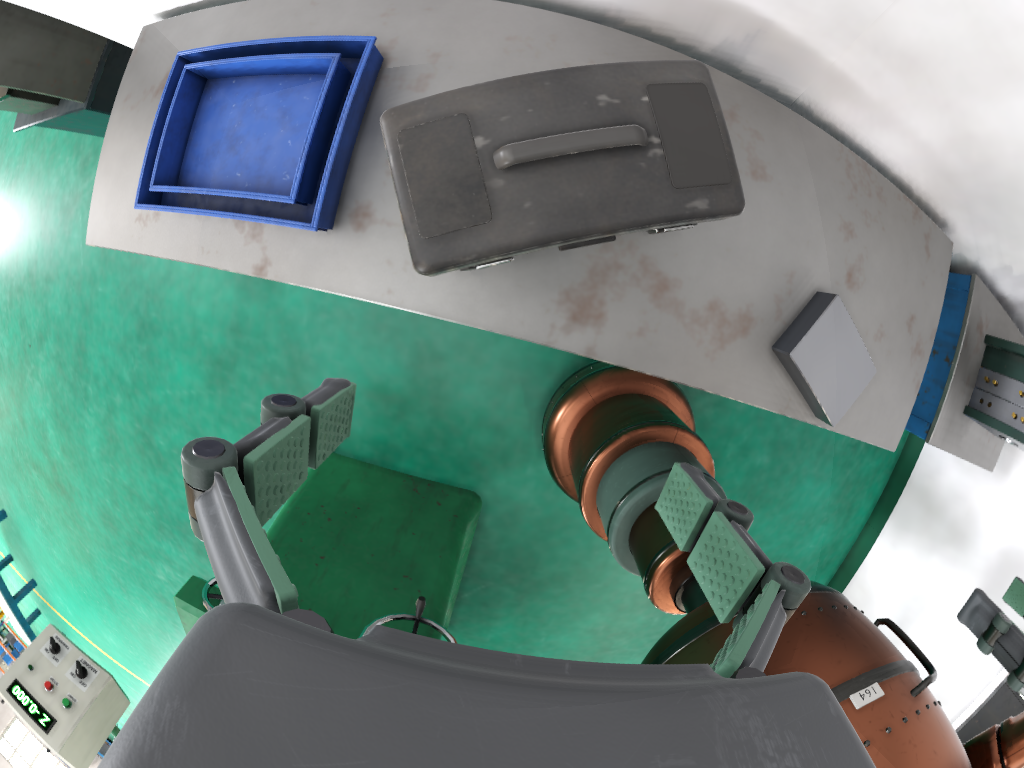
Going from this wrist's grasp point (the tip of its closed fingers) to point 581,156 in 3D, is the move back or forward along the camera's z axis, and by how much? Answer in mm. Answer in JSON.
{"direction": "forward", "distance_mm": 219}

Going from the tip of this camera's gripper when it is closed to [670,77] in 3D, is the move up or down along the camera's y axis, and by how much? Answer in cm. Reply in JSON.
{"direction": "up", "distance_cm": 37.7}

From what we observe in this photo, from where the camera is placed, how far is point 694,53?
50.6cm

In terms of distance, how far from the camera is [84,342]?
1358 mm

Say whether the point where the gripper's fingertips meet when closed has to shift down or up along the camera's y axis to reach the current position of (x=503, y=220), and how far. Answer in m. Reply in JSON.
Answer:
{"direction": "up", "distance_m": 0.198}

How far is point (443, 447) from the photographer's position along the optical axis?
1482mm

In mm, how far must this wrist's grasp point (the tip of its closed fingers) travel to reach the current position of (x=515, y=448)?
1329

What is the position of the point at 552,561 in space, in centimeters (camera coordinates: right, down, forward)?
(17.1, 74.9, 163.0)

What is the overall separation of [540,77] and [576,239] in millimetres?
190

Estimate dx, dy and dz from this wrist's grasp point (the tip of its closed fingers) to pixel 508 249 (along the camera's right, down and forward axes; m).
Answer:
(-0.005, -0.169, 0.251)

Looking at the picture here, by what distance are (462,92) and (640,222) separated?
24.1 cm

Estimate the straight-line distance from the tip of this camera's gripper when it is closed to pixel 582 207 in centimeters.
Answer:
32.5

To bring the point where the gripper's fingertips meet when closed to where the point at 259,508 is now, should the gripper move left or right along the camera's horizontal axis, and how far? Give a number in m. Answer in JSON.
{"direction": "left", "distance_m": 0.070}

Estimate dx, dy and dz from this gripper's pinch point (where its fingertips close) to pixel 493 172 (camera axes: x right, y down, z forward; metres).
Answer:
(-0.020, -0.249, 0.225)

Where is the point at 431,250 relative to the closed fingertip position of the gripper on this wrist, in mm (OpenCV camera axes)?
(-86, -169, 248)

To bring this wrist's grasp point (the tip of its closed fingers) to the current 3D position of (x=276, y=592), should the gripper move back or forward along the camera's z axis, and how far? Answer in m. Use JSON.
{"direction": "back", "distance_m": 0.111}

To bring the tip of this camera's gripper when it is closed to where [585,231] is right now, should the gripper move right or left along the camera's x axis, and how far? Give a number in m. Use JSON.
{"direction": "right", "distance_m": 0.077}

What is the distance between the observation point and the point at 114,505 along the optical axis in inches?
64.65

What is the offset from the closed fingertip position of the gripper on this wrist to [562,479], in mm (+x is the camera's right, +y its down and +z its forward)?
(162, 280, 1132)

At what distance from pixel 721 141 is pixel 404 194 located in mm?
363
